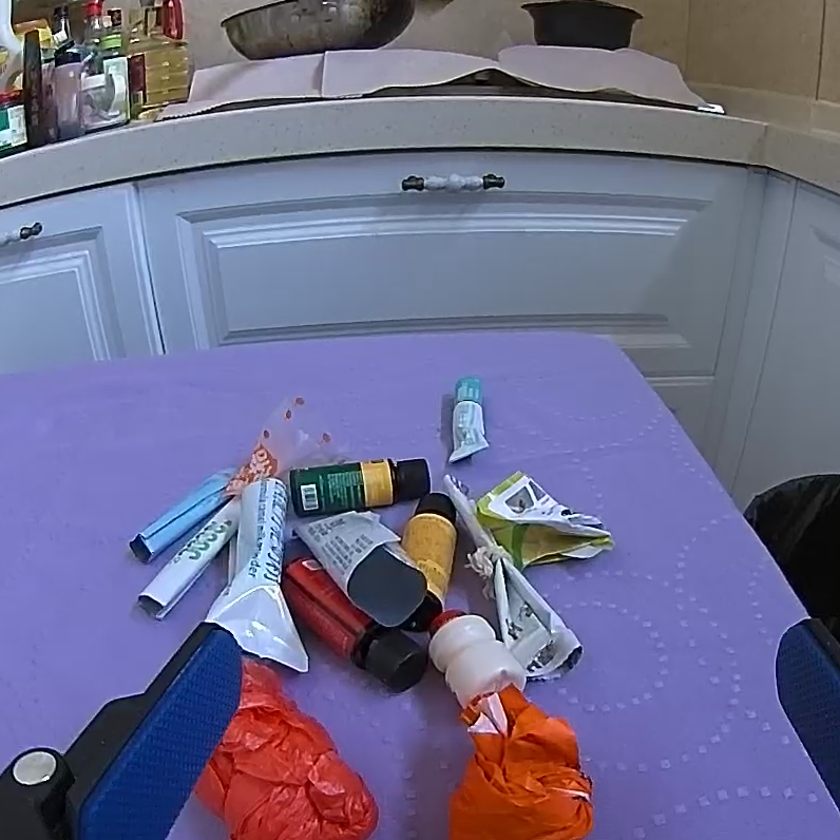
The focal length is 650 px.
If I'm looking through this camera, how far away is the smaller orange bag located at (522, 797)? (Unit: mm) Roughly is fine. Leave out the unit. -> 156
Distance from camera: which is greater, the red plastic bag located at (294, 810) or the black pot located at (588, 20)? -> black pot
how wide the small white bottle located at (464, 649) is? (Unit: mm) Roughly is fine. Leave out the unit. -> 23
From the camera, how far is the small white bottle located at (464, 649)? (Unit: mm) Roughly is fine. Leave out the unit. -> 218
